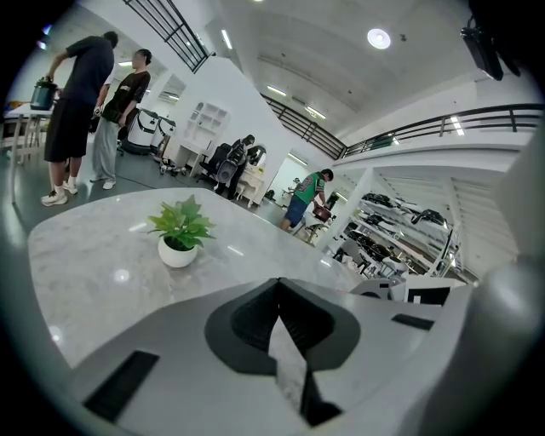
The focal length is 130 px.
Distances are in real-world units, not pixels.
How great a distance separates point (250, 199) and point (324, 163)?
315.9 centimetres

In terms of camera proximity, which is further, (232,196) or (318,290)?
(232,196)

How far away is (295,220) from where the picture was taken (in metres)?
2.085

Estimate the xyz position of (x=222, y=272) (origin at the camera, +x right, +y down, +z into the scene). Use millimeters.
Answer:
(-99, 105, 219)

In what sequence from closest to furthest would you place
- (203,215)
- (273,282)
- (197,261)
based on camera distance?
(273,282)
(197,261)
(203,215)

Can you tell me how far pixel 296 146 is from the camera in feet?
13.821

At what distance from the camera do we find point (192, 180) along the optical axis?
247.8cm

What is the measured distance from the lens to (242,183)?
3.007 meters

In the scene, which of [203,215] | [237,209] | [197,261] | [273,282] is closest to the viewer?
[273,282]

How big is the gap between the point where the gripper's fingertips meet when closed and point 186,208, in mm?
171

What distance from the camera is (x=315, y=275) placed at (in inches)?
15.55

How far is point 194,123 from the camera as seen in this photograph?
8.175 feet

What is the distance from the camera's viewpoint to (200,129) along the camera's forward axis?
2.595 meters

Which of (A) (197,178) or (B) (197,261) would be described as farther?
(A) (197,178)

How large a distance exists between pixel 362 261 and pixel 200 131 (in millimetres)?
4387

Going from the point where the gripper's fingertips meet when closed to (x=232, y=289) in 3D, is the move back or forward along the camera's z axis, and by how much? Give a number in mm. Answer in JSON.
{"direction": "back", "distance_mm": 28}

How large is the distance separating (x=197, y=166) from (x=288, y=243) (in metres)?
3.248

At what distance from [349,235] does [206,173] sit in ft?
12.192

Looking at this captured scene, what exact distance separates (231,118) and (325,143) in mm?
3335

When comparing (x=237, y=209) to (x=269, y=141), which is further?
(x=269, y=141)

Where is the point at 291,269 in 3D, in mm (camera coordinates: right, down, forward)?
(48, 156, 355)

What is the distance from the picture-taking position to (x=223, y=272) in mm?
217

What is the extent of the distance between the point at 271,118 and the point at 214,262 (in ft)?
11.732

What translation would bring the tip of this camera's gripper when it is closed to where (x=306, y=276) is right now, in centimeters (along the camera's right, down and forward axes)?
(8.8, 13.0, 25.2)

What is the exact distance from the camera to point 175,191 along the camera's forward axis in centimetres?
36.9

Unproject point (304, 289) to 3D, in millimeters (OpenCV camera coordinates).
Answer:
(21, 53, 83)

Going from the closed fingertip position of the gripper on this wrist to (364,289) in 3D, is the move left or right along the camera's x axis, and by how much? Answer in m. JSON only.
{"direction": "right", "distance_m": 0.142}
